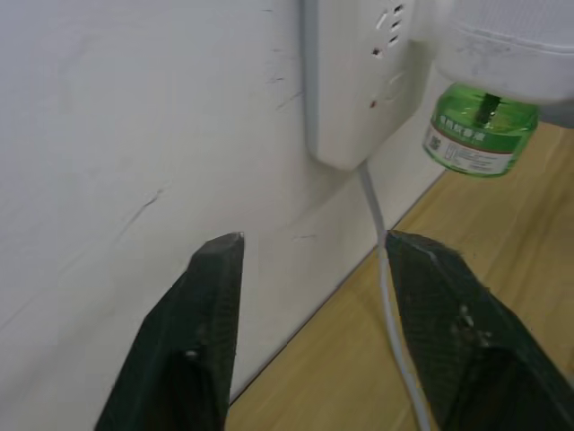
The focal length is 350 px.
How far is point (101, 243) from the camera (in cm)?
12.9
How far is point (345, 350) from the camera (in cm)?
27.0
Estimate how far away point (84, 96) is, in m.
0.105
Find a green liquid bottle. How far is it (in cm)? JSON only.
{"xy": [482, 128], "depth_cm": 15.6}
